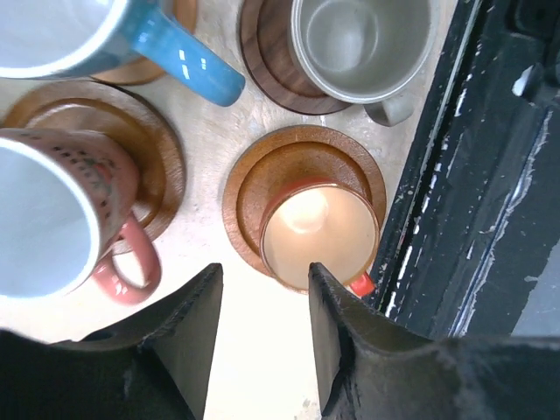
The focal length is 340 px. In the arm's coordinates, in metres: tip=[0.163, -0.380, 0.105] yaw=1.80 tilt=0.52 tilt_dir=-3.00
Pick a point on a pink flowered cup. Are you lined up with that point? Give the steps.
Pink flowered cup: at (68, 183)
Where the gripper would land: (264, 212)
Error right in the image ~ -0.071 m
Error up in the image ~ 0.041 m
Image right, in the arm's axes = (cos(yaw), sin(yaw)) = (cos(1.80), sin(1.80)) = (-0.227, 0.974)
Image up, in the arm's axes = (-sin(yaw), cos(yaw)) = (-0.974, -0.227)
Move = error right * image right + error up * image up = -0.071 * (-0.227, 0.974) + 0.041 * (-0.974, -0.227) = (-0.024, -0.078) m
Target = tip + move = (0.163, -0.380) + (-0.024, -0.078) = (0.139, -0.458) m
Length of the move = sqrt((-0.024)**2 + (-0.078)**2) = 0.082 m
Lined up (within 0.02 m)? 0.082 >= 0.02, so no
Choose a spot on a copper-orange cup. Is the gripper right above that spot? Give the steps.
Copper-orange cup: at (318, 220)
Where the gripper would land: (264, 212)
Error right in the image ~ 0.036 m
Error up in the image ~ -0.007 m
Image right, in the arm's axes = (cos(yaw), sin(yaw)) = (cos(1.80), sin(1.80)) = (-0.227, 0.974)
Image up, in the arm's axes = (-sin(yaw), cos(yaw)) = (-0.974, -0.227)
Move = error right * image right + error up * image up = 0.036 * (-0.227, 0.974) + (-0.007) * (-0.974, -0.227) = (-0.001, 0.037) m
Target = tip + move = (0.163, -0.380) + (-0.001, 0.037) = (0.162, -0.343) m
Length of the move = sqrt((-0.001)**2 + 0.037**2) = 0.037 m
Lined up (within 0.02 m)? 0.037 >= 0.02, so no
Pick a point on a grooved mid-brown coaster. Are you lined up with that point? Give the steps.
Grooved mid-brown coaster: at (68, 105)
Where the gripper would land: (264, 212)
Error right in the image ~ -0.111 m
Error up in the image ~ 0.068 m
Image right, in the arm's axes = (cos(yaw), sin(yaw)) = (cos(1.80), sin(1.80)) = (-0.227, 0.974)
Image up, in the arm's axes = (-sin(yaw), cos(yaw)) = (-0.974, -0.227)
Move = error right * image right + error up * image up = -0.111 * (-0.227, 0.974) + 0.068 * (-0.974, -0.227) = (-0.041, -0.124) m
Target = tip + move = (0.163, -0.380) + (-0.041, -0.124) = (0.122, -0.504) m
Length of the move = sqrt((-0.041)**2 + (-0.124)**2) = 0.131 m
Lined up (within 0.02 m)? 0.131 >= 0.02, so no
